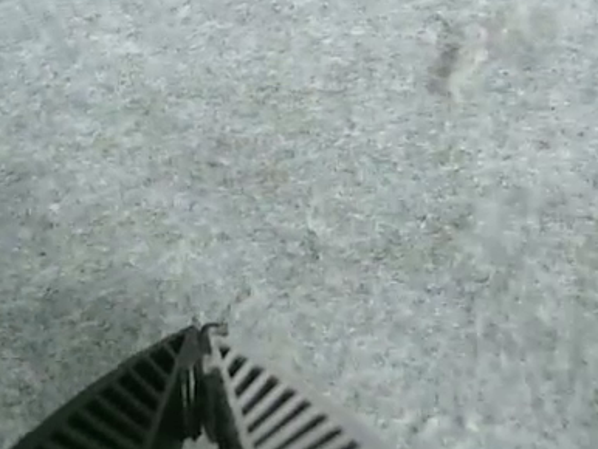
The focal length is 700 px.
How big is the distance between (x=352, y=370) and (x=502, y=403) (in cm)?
4.1

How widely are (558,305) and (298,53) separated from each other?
0.447ft

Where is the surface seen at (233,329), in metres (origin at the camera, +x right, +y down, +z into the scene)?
(-0.020, 0.031, 0.206)

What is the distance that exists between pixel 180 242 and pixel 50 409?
6.5cm

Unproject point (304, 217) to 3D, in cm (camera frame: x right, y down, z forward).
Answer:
(0.2, -0.2, 23.1)

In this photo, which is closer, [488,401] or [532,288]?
[488,401]

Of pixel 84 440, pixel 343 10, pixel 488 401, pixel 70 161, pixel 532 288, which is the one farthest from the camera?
pixel 343 10

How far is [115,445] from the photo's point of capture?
0.096 meters

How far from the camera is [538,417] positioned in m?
0.193

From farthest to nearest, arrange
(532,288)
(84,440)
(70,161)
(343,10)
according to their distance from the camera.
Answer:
(343,10), (70,161), (532,288), (84,440)

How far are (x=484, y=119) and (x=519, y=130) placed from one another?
13mm

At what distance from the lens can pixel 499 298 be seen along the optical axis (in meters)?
0.214

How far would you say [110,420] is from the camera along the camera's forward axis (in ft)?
0.336

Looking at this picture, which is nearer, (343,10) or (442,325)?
(442,325)

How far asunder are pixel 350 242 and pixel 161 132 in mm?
82

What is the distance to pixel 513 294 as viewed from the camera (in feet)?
0.705

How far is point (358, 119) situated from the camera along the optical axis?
257 mm

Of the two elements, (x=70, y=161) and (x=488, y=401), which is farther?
(x=70, y=161)

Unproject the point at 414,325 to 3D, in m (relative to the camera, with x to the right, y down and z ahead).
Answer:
(0.034, 0.030, 0.208)

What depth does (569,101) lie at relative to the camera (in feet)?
0.862

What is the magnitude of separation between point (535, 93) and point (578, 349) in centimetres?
10.3

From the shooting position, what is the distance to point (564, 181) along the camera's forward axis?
24.1 cm

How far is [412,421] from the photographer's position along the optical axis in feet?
0.627
